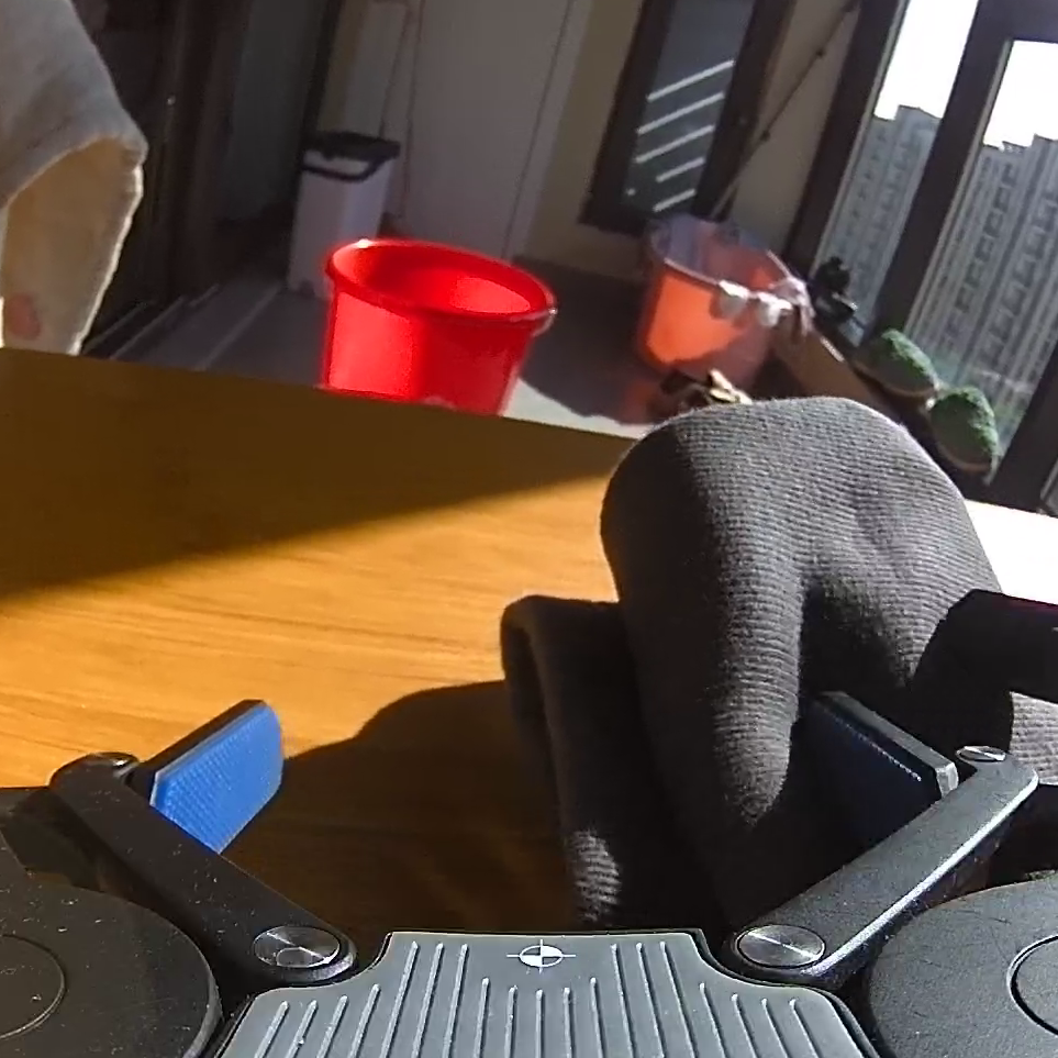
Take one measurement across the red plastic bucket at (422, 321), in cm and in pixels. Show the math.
Real size ≈ 29.2 cm
Edge pixels: (330, 308), (533, 339)
Size in pixels = √((533 − 330)² + (339 − 308)²) = 205 px
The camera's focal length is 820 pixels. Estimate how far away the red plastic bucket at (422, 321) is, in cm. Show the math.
Depth = focal length × real size ÷ size in pixels = 820 × 29.2 ÷ 205 = 116.8 cm
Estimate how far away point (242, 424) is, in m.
0.281
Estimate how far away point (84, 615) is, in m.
0.183
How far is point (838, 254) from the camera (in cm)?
225.9
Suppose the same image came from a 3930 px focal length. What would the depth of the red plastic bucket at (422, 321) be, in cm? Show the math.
Depth = focal length × real size ÷ size in pixels = 3930 × 29.2 ÷ 205 = 559.8 cm
